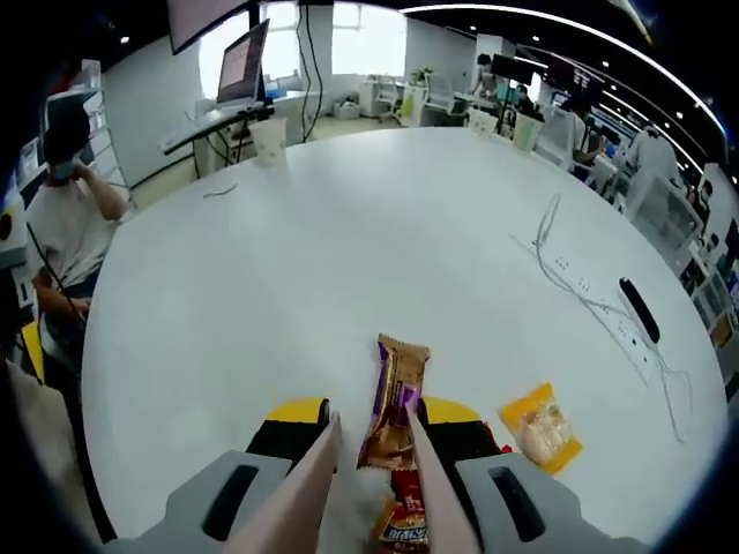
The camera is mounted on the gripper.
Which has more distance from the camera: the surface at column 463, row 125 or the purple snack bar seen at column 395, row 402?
The surface at column 463, row 125 lies farther out.
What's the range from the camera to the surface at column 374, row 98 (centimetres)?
It's 326.9 centimetres away.
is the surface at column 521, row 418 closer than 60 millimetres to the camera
Nope.
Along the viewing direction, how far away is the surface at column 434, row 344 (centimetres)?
17.5 centimetres or so.
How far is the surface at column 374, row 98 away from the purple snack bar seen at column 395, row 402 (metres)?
Just about 4.515 metres.
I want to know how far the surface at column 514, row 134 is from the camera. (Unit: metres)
Estimated at 0.531 metres.
